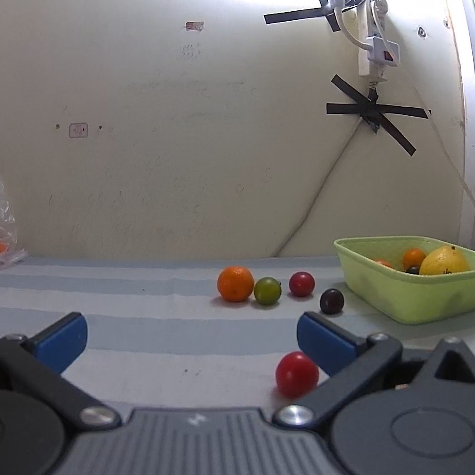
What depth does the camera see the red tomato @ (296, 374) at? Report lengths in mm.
Maybe 183 mm.
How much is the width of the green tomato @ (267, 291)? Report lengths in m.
It's about 0.029 m across.
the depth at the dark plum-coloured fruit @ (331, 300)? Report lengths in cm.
The camera is 30.0 cm from the dark plum-coloured fruit @ (331, 300).
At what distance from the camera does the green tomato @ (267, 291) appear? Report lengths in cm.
The green tomato @ (267, 291) sits about 32.6 cm away.
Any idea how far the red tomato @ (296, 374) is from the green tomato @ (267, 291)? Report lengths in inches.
It comes to 5.8 in.
